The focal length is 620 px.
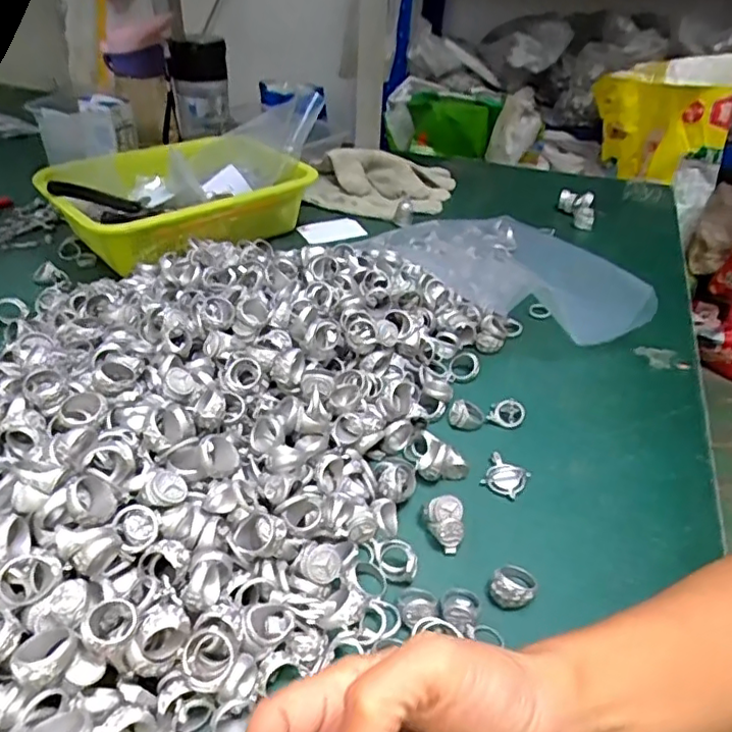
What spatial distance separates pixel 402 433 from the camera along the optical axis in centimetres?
44.7

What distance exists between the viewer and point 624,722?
245mm

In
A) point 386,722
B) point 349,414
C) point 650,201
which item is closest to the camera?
point 386,722

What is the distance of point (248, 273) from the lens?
0.518m

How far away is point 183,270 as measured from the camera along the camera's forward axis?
54.9cm

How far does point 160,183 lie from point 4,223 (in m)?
0.190

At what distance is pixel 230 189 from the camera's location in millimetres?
727

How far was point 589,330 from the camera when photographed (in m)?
0.597

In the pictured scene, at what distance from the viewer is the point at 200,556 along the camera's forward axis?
32.2 centimetres

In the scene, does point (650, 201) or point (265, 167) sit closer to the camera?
point (265, 167)

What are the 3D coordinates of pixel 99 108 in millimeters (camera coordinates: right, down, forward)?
(-337, -325, 780)

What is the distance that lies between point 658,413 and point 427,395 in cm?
18.6

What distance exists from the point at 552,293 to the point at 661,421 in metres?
0.200

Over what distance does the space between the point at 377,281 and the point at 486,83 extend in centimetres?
212.1

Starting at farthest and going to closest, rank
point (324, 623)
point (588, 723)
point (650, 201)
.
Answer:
point (650, 201) > point (324, 623) > point (588, 723)

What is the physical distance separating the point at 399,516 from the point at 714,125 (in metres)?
1.568

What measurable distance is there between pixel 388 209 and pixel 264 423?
492 millimetres

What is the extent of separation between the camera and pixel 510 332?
1.888 ft

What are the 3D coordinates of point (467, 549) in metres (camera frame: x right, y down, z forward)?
(0.062, 0.111, 0.376)

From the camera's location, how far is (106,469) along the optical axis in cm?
35.0

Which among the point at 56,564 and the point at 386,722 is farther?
the point at 56,564

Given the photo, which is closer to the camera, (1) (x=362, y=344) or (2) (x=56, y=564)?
(2) (x=56, y=564)

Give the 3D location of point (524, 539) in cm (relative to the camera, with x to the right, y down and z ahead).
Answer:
(9.9, 10.9, 38.6)
